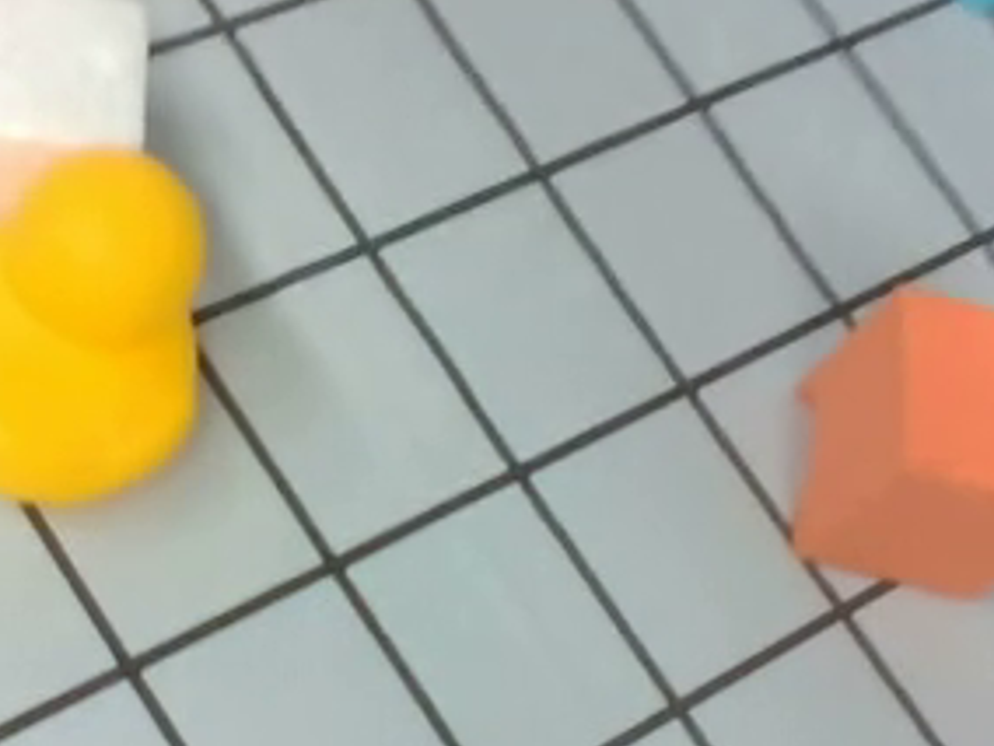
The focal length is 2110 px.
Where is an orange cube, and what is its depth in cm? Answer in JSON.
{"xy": [943, 436], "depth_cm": 34.0}
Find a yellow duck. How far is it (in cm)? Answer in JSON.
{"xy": [54, 334], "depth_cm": 31.3}
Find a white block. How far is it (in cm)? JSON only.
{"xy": [29, 75], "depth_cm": 32.7}
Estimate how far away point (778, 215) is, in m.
0.396
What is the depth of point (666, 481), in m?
0.366
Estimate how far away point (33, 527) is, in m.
0.328
